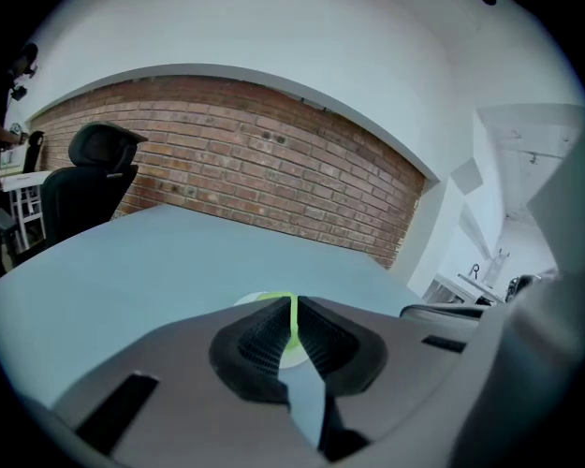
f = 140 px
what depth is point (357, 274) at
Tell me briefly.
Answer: The camera is 52.0cm from point (357, 274).
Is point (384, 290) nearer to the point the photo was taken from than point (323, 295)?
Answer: No.
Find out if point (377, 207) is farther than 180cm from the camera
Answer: No.
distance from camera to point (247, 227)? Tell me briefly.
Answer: The camera is 63.2cm from point (247, 227).
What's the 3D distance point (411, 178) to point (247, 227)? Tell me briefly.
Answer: It's about 107.0cm.
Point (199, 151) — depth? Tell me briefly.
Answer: I'd estimate 52.1cm.
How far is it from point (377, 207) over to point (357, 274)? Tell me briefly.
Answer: Close to 48.1cm.
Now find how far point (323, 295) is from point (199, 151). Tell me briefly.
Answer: 76.0cm
